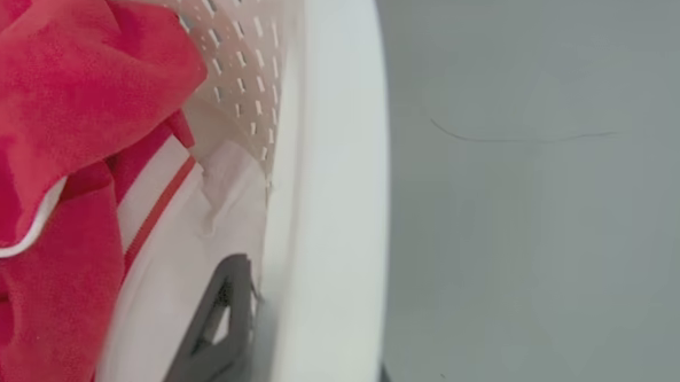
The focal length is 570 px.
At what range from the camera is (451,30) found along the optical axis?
0.725 feet

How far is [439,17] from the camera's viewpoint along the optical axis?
222 mm

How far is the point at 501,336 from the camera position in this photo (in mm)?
204

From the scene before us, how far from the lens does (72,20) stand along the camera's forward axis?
0.133 m

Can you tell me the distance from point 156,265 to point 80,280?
0.072 ft

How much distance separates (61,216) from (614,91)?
7.65 inches

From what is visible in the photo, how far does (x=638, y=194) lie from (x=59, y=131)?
0.192m

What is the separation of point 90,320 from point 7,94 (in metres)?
0.060

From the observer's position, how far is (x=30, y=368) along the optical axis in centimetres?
13.2

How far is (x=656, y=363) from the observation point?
20.3 centimetres

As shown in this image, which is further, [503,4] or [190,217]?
[503,4]

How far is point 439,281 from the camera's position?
205 mm

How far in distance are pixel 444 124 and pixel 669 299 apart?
9.6 cm

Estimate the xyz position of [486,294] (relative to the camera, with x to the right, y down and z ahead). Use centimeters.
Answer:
(5.1, 3.6, 20.6)

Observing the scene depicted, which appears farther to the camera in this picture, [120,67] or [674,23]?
[674,23]

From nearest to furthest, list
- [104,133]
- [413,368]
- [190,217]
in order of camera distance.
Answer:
[104,133]
[190,217]
[413,368]

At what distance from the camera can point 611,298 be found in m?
0.206

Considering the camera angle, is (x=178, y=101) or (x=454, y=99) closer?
(x=178, y=101)

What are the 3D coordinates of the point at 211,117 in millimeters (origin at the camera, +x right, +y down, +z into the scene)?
(-42, -24, 182)

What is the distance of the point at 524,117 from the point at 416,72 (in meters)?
0.042

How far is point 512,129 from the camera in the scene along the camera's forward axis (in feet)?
0.706

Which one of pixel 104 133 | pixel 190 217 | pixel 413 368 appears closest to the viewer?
pixel 104 133

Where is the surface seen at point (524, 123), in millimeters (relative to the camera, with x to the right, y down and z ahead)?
(67, -25, 216)
